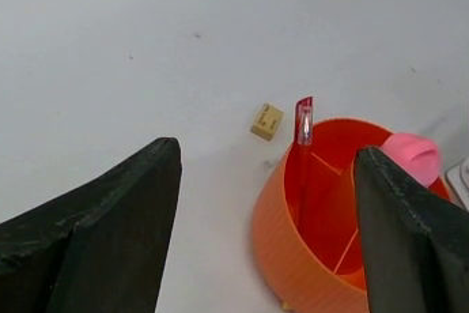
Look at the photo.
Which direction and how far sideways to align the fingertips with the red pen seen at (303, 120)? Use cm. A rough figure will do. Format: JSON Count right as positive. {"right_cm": 2}
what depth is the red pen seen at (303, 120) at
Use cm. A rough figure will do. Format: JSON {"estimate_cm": 39}
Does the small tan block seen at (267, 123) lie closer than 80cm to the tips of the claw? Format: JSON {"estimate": true}
